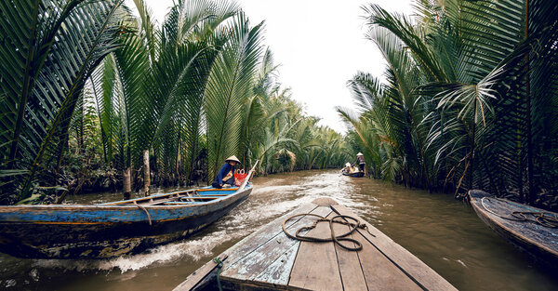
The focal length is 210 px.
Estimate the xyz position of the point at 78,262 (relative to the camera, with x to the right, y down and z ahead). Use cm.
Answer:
(-234, 137, 243)

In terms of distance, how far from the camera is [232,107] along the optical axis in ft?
20.8

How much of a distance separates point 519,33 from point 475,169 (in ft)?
8.41

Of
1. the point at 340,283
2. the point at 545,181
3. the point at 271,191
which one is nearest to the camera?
the point at 340,283

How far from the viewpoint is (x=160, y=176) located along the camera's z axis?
7.31m

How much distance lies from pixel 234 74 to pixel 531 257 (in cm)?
625

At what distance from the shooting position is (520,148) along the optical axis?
125 inches

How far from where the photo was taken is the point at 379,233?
7.19 feet

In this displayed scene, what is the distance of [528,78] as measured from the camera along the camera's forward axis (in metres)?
2.96

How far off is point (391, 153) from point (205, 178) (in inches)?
307

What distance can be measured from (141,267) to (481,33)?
5714 millimetres

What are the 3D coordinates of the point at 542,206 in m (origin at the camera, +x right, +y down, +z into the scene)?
(4.48, 1.04, 3.54)

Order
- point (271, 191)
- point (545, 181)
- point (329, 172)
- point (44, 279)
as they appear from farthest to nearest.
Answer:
point (329, 172) > point (271, 191) > point (545, 181) > point (44, 279)

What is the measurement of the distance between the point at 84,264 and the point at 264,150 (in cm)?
829

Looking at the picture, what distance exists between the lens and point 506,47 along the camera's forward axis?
305 centimetres

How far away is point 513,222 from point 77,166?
7.19 meters

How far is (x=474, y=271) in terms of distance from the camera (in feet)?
7.48

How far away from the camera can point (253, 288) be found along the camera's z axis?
1.38 m

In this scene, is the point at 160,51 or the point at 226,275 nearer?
the point at 226,275

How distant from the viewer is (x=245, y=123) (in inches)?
290

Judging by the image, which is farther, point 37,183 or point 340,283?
point 37,183

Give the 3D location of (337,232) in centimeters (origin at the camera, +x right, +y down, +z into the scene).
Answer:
(61, 92, 220)

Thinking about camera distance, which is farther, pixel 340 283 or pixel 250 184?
pixel 250 184
